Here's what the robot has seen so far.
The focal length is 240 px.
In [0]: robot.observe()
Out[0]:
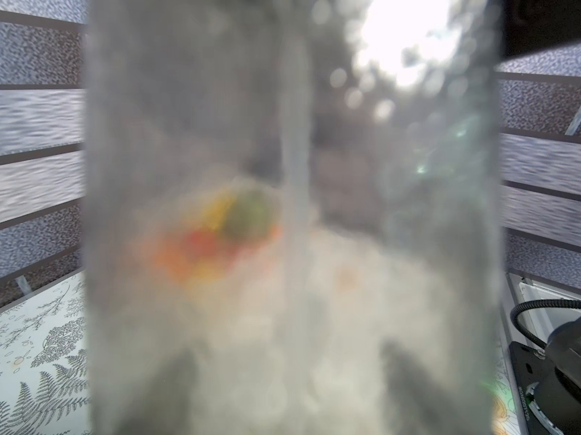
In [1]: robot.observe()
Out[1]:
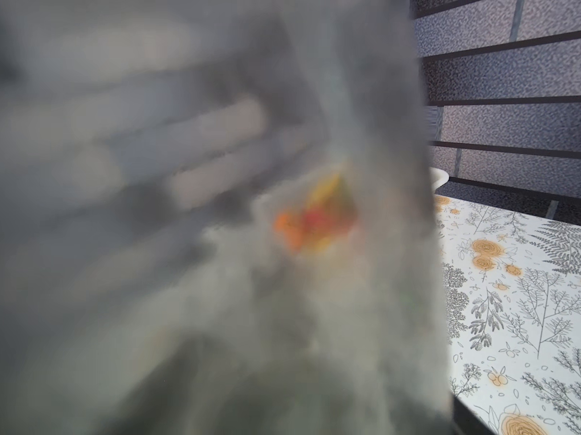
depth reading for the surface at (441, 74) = 0.559 metres
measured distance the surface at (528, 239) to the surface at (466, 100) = 0.299 metres
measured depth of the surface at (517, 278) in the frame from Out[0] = 0.545 metres
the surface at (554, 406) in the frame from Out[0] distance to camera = 0.297 metres
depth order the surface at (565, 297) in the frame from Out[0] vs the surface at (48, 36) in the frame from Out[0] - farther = The surface at (565, 297) in the frame from Out[0]
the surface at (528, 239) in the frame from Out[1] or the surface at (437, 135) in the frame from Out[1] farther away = The surface at (437, 135) in the frame from Out[1]
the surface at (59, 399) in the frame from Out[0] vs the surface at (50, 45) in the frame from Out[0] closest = The surface at (59, 399) in the frame from Out[0]
